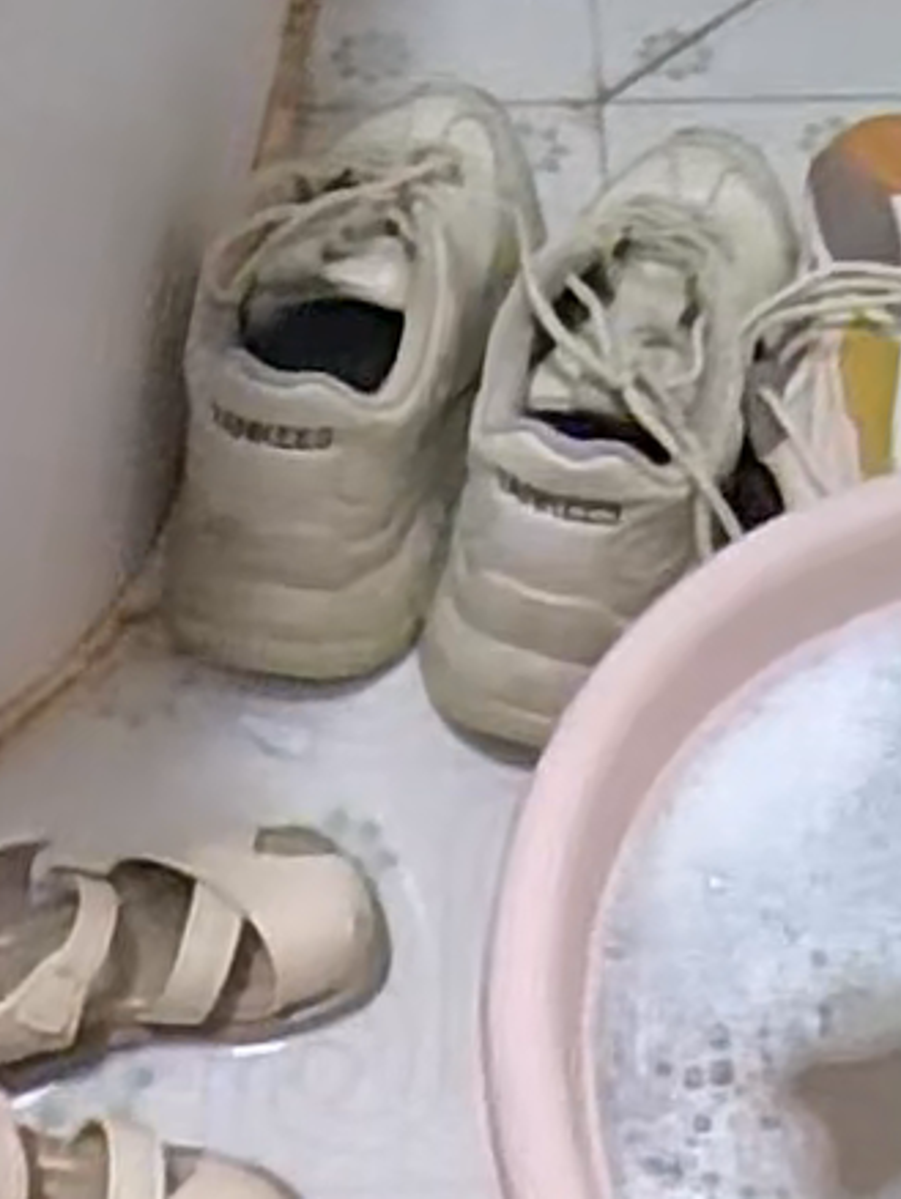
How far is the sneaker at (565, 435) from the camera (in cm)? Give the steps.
Edge pixels: (695, 131), (506, 747)
True span across the line of sight ≈ 24.5 cm
Span in pixels = √((695 − 506)² + (747 − 131)²) = 644 px
Focal length ≈ 1880 px
Depth = focal length × true span ÷ span in pixels = 1880 × 24.5 ÷ 644 = 71.5 cm
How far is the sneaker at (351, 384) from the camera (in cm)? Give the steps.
Edge pixels: (427, 87), (244, 673)
True span across the line of sight ≈ 24.0 cm
Span in pixels = √((427 − 244)² + (673 − 87)²) = 614 px
Depth = focal length × true span ÷ span in pixels = 1880 × 24.0 ÷ 614 = 73.5 cm
